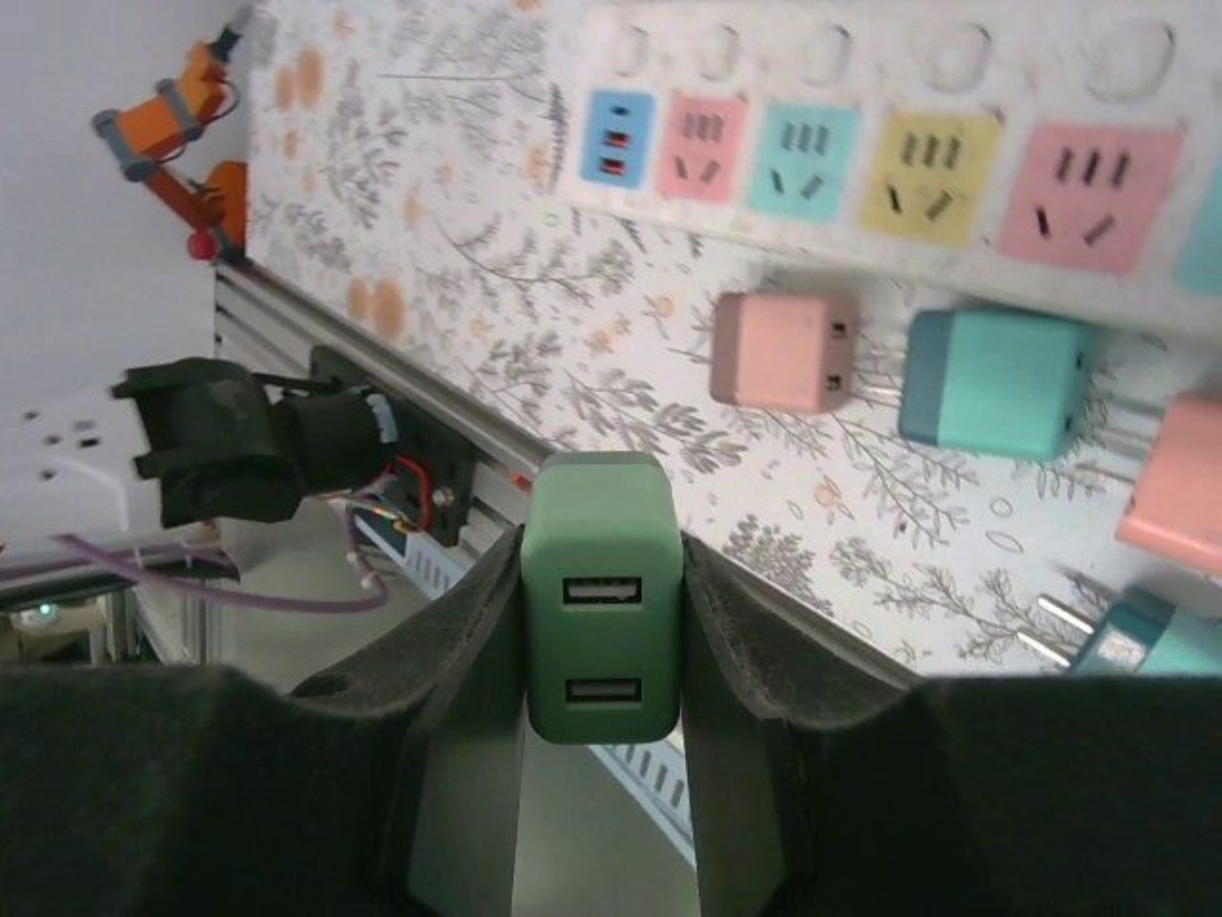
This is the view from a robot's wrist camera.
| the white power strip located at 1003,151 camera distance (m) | 0.20 |
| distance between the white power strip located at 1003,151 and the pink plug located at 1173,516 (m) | 0.10 |
